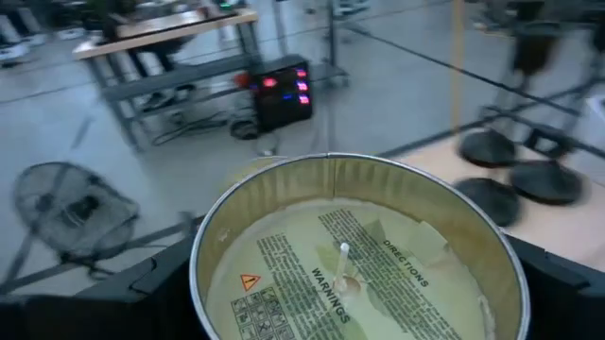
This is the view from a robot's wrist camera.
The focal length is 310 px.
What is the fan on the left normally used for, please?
Moving air to cool people or rooms.
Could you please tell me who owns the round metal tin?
I'm sorry, but I can't tell from the photo who owns it.
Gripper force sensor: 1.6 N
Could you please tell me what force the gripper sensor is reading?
The gripper force sensor is reading 1.6 N.
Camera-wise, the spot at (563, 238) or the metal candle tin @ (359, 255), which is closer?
metal candle tin @ (359, 255)
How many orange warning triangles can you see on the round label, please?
Just one.
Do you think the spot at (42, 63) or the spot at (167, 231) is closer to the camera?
spot at (167, 231)
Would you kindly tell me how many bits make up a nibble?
Four bits.
